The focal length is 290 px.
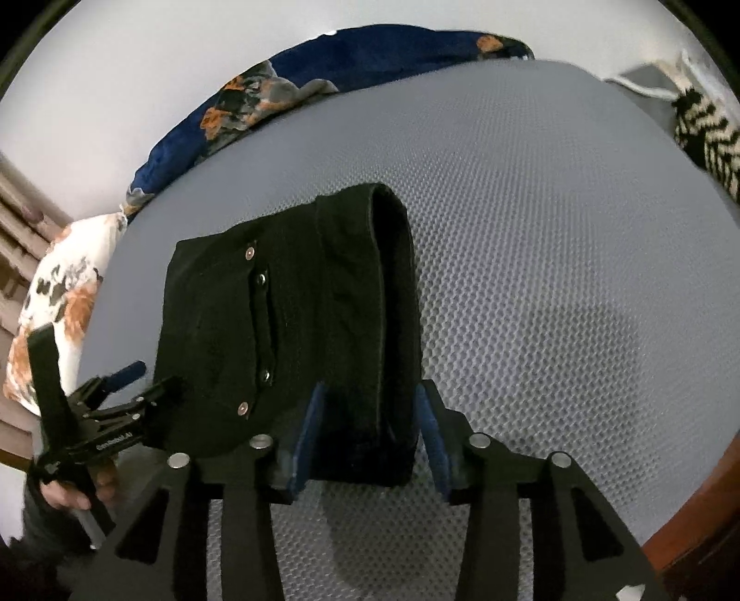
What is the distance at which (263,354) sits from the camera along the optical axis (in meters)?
0.174

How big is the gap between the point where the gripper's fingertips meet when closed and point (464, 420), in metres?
0.051

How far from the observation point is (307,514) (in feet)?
0.472

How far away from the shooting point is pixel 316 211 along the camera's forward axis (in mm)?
165

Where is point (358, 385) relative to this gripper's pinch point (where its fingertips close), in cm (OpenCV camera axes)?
(-0.6, 0.0, 1.0)

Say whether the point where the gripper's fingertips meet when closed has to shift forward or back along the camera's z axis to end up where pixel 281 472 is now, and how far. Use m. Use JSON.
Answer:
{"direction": "back", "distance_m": 0.062}

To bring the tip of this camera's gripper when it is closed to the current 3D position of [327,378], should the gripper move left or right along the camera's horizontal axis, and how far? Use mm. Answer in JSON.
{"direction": "left", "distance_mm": 23}

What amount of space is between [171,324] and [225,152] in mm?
415

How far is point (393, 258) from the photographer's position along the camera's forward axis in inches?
7.11

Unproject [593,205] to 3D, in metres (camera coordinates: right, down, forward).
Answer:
(0.184, -0.089, 0.167)

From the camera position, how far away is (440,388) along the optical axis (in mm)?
154

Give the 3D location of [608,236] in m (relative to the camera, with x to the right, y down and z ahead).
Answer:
(0.182, -0.058, 0.153)

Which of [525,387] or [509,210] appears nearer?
[525,387]

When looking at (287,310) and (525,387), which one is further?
(287,310)

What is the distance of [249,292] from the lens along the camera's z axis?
189 millimetres

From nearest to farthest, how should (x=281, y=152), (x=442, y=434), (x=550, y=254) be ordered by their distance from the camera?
(x=442, y=434) → (x=550, y=254) → (x=281, y=152)

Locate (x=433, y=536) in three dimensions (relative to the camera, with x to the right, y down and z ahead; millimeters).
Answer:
(35, 124, 119)

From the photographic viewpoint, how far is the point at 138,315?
319 millimetres

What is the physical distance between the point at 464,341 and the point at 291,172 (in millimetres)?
292

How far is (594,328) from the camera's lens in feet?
0.441

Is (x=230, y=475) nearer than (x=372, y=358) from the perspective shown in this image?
Yes

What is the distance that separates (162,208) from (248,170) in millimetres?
288

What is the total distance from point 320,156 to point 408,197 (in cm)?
15.5

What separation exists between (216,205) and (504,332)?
1.329ft

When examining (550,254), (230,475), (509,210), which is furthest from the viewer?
(509,210)

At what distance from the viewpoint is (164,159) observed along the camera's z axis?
45.4 centimetres

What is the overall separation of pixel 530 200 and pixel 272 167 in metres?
0.325
